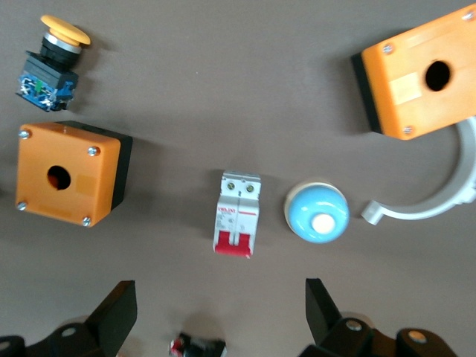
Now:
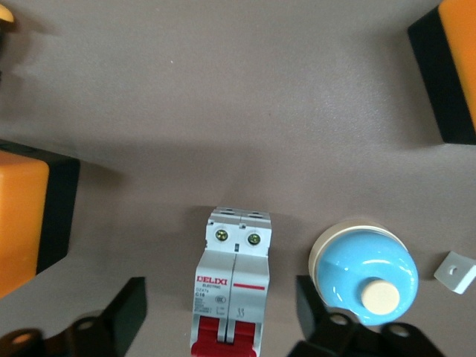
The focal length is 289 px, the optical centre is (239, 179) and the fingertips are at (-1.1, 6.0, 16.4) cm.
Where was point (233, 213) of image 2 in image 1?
[236, 173]
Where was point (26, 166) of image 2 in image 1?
[111, 143]
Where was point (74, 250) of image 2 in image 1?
[127, 197]
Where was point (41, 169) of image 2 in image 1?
[117, 144]
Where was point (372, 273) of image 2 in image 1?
[320, 210]
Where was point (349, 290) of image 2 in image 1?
[306, 220]
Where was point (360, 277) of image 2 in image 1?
[312, 212]
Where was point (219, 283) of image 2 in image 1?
[230, 211]
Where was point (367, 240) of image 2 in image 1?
[319, 191]
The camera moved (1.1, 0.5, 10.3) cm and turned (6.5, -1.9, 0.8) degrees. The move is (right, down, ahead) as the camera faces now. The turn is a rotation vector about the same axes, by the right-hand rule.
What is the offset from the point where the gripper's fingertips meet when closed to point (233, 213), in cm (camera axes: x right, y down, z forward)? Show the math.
Same point in image 1: (236, 173)
Lens distortion: small
Without the rotation = (236, 173) rotated by (-6.5, 1.9, -0.8) degrees = (246, 206)
Disparity in x = 246 - 233 = 13 px
Pixels from centre = 246 - 239 = 7 px
Depth = (focal length · move right - pixels from centre · move ahead) / disparity = (289 · 1.1 - 7 · 10.3) / 13 = (317.9 - 72.1) / 13 = 245.8 / 13 = 18.9 cm
Right of the camera = (x - centre x) · depth / focal length = (233 - 239) · 18.9 / 289 = -0.4 cm
Down from the camera = (y - centre y) · depth / focal length = (213 - 179) · 18.9 / 289 = 2.2 cm
Offset = (right, down, depth) - fingertips = (-0.4, 2.2, 18.9) - (-1.1, 6.0, 16.4) = (0.7, -3.8, 2.5) cm
Between the fingers? no
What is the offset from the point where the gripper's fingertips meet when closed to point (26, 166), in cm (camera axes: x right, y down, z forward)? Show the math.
Same point in image 1: (111, 143)
Lens distortion: small
Without the rotation = (111, 143) rotated by (-6.5, 1.9, -0.8) degrees = (123, 178)
Disparity in x = 123 - 26 = 97 px
Pixels from centre = 123 - 239 = -116 px
Depth = (focal length · move right - pixels from centre · move ahead) / disparity = (289 · 1.1 - (-116) · 10.3) / 97 = (317.9 - (-1194.8)) / 97 = 1512.7 / 97 = 15.6 cm
Right of the camera ≈ -11.7 cm
Down from the camera ≈ -0.7 cm
Offset = (right, down, depth) - fingertips = (-11.7, -0.7, 15.6) - (-1.1, 6.0, 16.4) = (-10.6, -6.7, -0.8) cm
Between the fingers? no
